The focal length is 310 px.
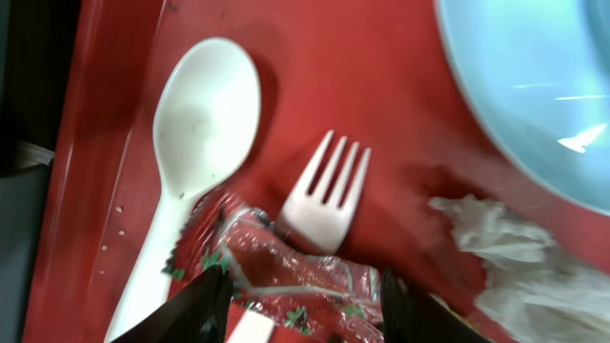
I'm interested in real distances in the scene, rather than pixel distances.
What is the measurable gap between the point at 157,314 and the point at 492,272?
0.371 feet

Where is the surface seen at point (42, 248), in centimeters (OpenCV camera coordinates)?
(-10.2, 2.9, 11.8)

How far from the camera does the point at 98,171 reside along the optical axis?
11.4 cm

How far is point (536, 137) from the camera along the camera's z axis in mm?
106

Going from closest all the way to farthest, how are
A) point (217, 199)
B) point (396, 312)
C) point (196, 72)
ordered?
point (396, 312), point (196, 72), point (217, 199)

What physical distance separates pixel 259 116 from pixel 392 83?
4.7 cm

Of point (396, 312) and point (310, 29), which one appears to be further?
point (310, 29)

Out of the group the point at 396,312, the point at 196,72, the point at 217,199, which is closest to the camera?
the point at 396,312

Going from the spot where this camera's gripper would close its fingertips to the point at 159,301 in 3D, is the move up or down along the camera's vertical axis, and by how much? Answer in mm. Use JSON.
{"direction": "down", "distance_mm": 22}

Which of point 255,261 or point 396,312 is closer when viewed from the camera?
point 396,312

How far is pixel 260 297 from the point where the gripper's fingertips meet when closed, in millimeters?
23

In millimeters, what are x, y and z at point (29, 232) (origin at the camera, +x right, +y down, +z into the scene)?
(-108, 23, 119)

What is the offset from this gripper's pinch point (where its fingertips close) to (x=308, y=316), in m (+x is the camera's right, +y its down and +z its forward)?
(0.002, 0.019, 0.018)

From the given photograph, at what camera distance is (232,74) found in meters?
0.100

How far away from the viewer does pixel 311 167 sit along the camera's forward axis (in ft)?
0.375

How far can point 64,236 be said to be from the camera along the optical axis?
0.119 meters

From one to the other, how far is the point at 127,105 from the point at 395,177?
0.101 m

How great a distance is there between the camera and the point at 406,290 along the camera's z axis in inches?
2.92

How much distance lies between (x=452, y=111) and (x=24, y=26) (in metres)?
0.149

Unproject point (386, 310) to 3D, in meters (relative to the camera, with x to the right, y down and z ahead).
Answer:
(0.023, 0.040, 0.089)

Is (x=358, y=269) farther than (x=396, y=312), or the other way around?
(x=358, y=269)

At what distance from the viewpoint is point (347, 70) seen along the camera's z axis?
0.348 feet

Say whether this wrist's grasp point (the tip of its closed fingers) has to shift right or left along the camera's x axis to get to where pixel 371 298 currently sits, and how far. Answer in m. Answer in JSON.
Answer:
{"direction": "right", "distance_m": 0.025}

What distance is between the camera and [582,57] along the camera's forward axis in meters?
0.097

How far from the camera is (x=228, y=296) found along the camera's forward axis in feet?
0.315

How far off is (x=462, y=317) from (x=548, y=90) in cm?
10.4

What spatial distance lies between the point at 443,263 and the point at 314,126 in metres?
0.082
